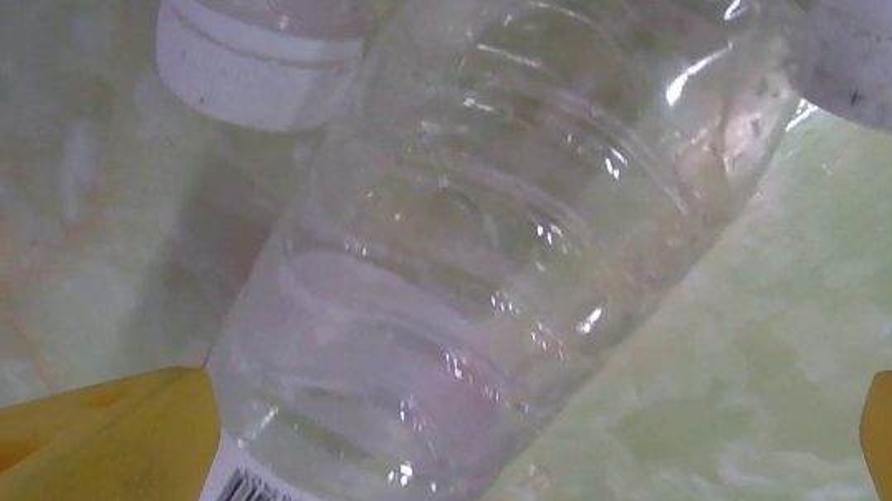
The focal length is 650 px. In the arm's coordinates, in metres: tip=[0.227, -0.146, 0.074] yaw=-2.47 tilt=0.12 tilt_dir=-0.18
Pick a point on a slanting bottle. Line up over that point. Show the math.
Slanting bottle: pixel (571, 108)
Where the gripper would land: (561, 178)
Error right in the picture ~ 0.003 m
Error up in the picture ~ 0.021 m
Picture right, in the arm's axes = (cos(yaw), sin(yaw)) = (cos(-2.47), sin(-2.47)) = (-0.783, -0.622)
Picture up, in the arm's axes = (-sin(yaw), cos(yaw)) = (0.622, -0.783)
Move = error right * picture right + error up * picture up = 0.003 * (-0.783, -0.622) + 0.021 * (0.622, -0.783) = (0.011, -0.018) m
Goal = tip + move = (0.227, -0.146) + (0.011, -0.018) = (0.238, -0.164) m
Distance to move = sqrt(0.011**2 + (-0.018)**2) = 0.021 m
Lined up already (within 0.02 m)? 0.021 >= 0.02, so no
